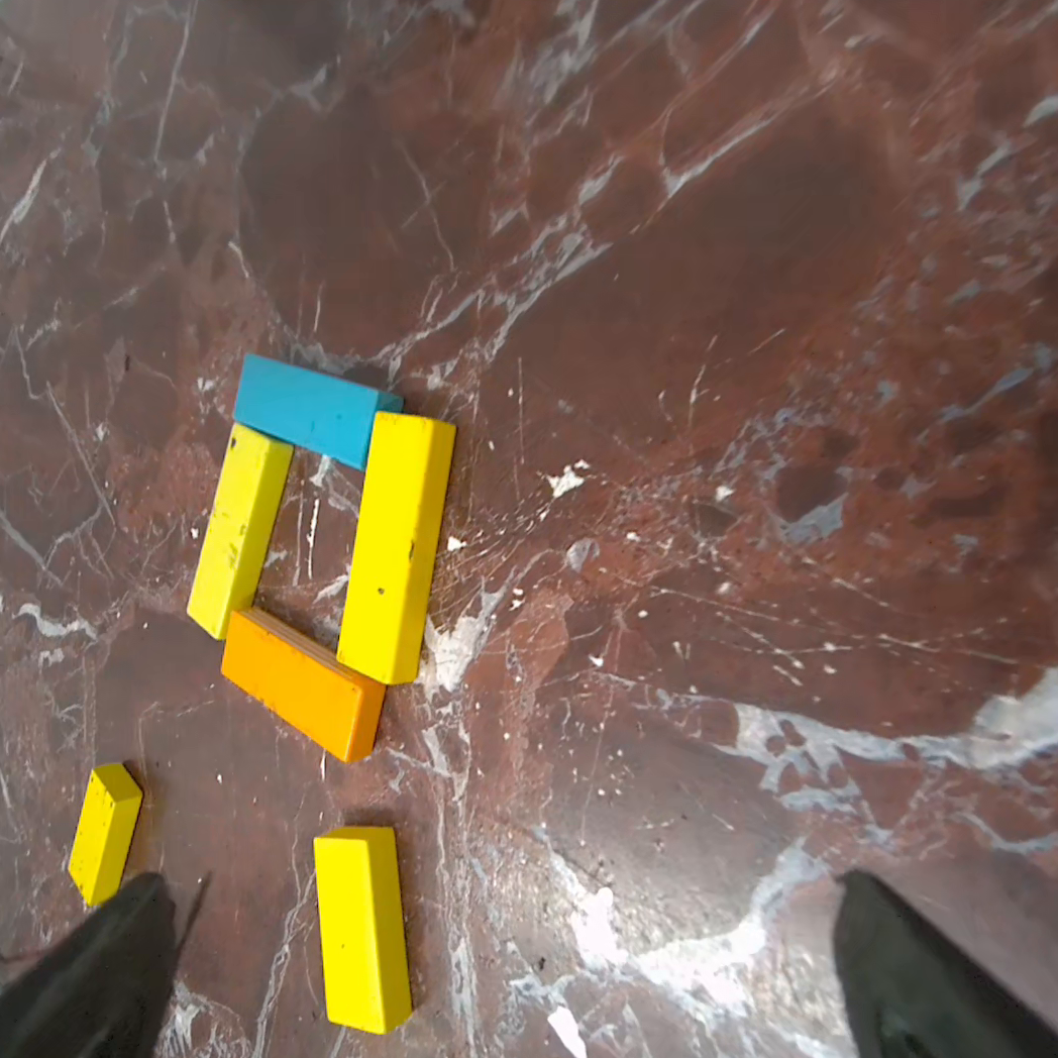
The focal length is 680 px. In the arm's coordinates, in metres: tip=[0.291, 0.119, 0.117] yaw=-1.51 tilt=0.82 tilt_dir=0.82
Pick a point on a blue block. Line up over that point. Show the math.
Blue block: at (312, 412)
Going straight down, the gripper lands at: (748, 747)
Gap right in the picture ≈ -0.167 m
Gap up in the picture ≈ 0.105 m
Picture right, in the arm's axes = (cos(yaw), sin(yaw)) = (cos(-1.51), sin(-1.51)) = (0.061, -0.998)
Picture up, in the arm's axes = (-sin(yaw), cos(yaw)) = (0.998, 0.061)
Move = gap right × picture right + gap up × picture up = -0.167 × (0.061, -0.998) + 0.105 × (0.998, 0.061) = (0.095, 0.173) m
New position = tip + move = (0.291, 0.119) + (0.095, 0.173) = (0.386, 0.292) m
Length of the move = √(0.095² + 0.173²) = 0.197 m
Already lined up (within 0.02 m)? 0.197 ≥ 0.02, so no
